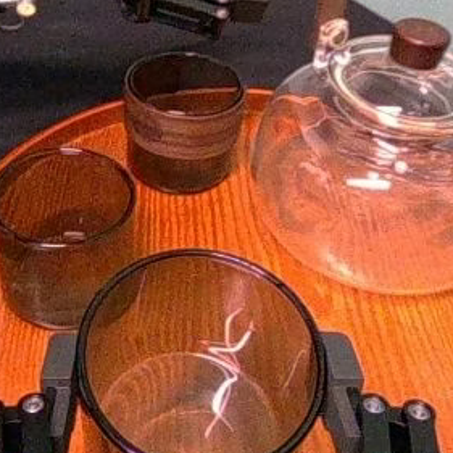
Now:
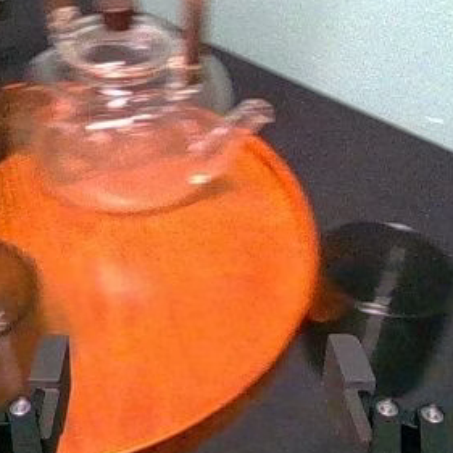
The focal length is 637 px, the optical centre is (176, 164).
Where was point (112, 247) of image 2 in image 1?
[347, 333]
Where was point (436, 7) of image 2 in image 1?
out of view
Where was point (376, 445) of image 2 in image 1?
on the gripper
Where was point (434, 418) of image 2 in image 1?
on the gripper
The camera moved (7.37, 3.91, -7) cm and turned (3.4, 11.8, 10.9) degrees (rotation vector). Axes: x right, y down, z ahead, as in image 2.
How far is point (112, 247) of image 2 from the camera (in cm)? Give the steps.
Same point in image 1: (347, 333)
Lens distortion: small
With the camera's turn undone = (347, 333) rotated by (-3.4, -11.8, -10.9) degrees = (246, 344)
Parallax in x = 246 − 112 = 134 px
Pixels from centre = 246 − 176 = 70 px
Depth = (focal length × move right − pixels from centre × move ahead) ÷ parallax = (637 × 7.37 − 70 × (-7)) ÷ 134 = (4694.69 − (-490)) ÷ 134 = 5184.69 ÷ 134 = 38.7 cm
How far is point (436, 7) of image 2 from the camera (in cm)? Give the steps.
Same point in image 1: out of view, so can't triangulate
Depth by eye ≈ 46.1 cm
